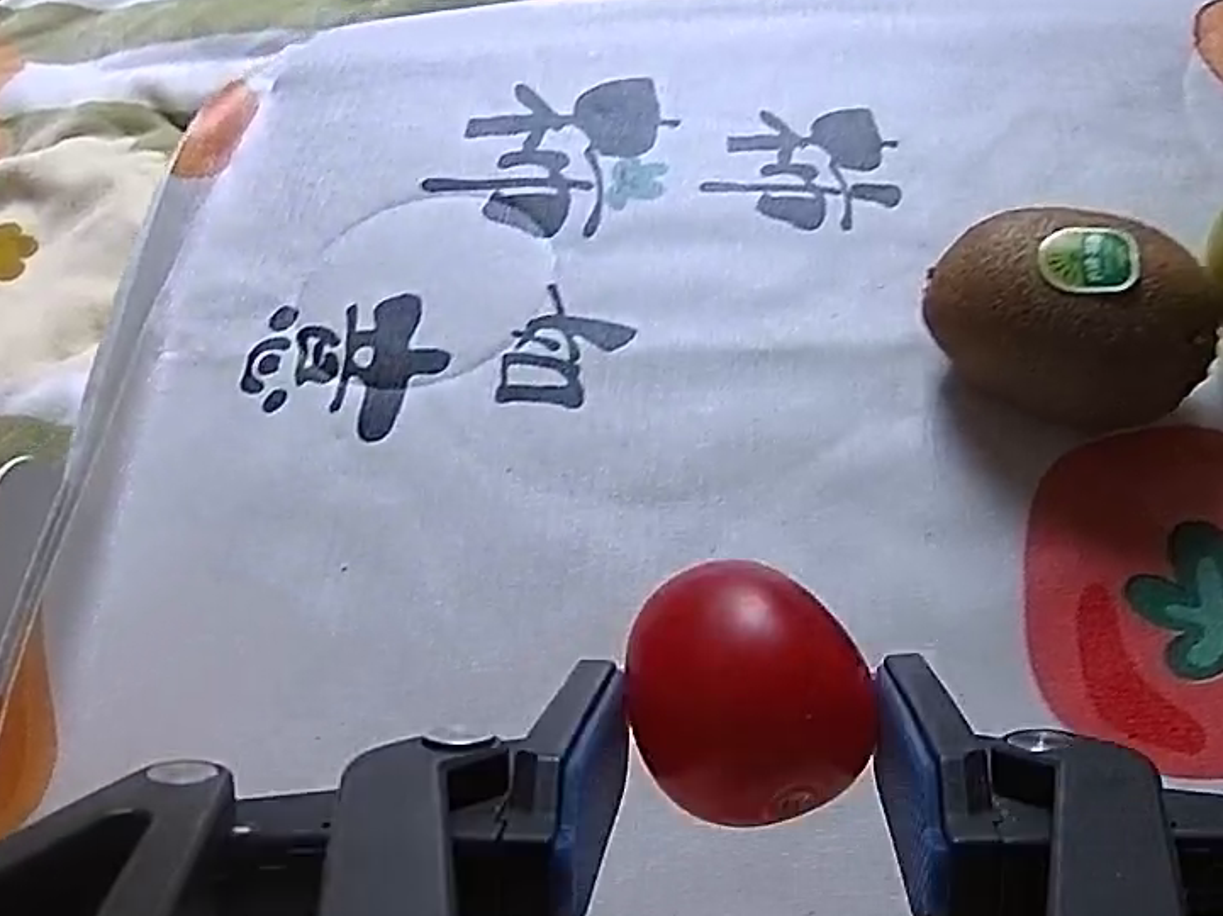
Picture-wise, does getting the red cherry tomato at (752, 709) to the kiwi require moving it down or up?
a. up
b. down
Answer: a.
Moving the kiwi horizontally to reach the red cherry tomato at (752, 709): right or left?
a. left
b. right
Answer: a.
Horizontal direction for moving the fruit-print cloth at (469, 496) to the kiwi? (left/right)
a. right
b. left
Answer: a.
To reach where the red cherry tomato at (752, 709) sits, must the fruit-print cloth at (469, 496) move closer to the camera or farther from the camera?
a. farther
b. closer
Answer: b.
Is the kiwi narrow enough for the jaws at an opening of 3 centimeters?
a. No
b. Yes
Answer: a.
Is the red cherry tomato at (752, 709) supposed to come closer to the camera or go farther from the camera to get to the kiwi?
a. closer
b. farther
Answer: b.
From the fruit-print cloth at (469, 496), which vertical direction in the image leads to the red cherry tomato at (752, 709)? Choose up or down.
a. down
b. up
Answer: a.
